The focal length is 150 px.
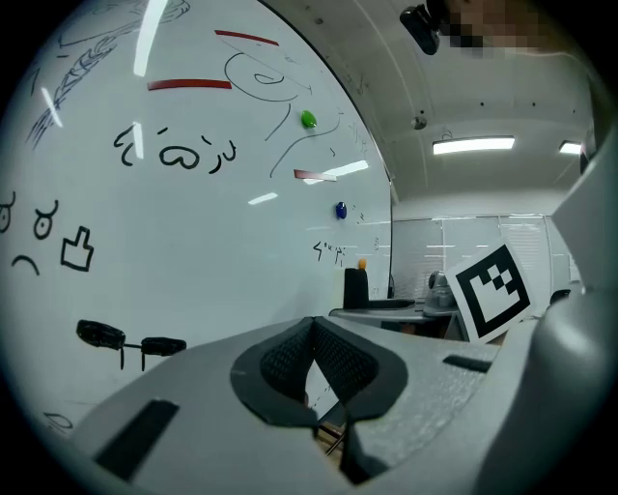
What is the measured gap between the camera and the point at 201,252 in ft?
0.303

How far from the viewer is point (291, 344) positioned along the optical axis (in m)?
0.076

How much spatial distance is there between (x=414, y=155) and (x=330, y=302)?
3014mm

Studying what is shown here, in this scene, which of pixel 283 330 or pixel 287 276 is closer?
pixel 283 330

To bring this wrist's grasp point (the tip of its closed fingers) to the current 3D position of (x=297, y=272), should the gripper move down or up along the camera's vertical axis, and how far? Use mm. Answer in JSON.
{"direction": "up", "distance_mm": 23}

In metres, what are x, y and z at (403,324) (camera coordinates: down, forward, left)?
(0.067, 0.104, -0.080)

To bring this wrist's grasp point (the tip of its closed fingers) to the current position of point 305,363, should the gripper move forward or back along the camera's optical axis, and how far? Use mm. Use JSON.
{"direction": "back", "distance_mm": 24}

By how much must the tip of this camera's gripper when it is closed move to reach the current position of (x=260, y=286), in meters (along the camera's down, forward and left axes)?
(-0.015, 0.021, 0.055)

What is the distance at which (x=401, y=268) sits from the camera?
2.618m

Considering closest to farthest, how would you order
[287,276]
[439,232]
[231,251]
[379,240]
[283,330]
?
1. [283,330]
2. [231,251]
3. [287,276]
4. [379,240]
5. [439,232]

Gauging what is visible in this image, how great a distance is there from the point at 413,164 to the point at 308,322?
322.1 cm

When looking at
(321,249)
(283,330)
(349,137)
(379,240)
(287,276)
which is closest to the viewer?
(283,330)

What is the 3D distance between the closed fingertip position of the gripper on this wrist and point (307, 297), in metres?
0.075

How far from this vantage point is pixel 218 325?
0.098 meters

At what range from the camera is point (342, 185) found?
0.259 metres

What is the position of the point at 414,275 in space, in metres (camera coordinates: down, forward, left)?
(0.562, 2.468, -2.043)

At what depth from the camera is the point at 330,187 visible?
8.95 inches

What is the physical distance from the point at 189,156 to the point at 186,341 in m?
0.139

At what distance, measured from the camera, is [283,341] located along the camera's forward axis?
0.233 ft

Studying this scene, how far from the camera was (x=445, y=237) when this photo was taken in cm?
219.7

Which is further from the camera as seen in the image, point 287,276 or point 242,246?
point 287,276

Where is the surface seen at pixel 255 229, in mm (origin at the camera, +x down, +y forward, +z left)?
(-15, 128, 50)

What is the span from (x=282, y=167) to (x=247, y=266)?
0.369 ft

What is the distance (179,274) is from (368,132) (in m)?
0.666

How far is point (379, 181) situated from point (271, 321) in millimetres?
577

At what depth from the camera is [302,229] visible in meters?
0.176

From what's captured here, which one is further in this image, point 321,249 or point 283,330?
point 321,249
